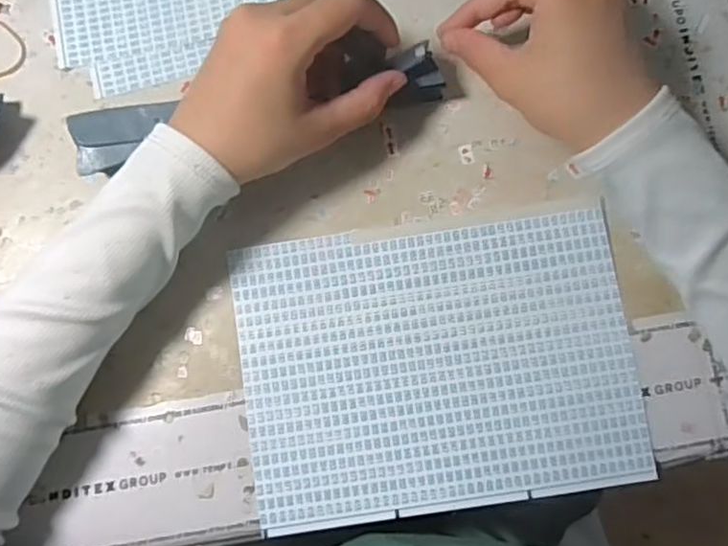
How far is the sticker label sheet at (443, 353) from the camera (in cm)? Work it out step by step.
Edge pixels: (242, 391), (630, 334)
Physical size ≈ 20.7 cm
Size in the image = sqrt((630 - 242)^2 + (391 - 334)^2) = 392 px
Focal length ≈ 660 px
Depth = focal length * physical size / size in the image = 660 * 20.7 / 392 = 34.9 cm
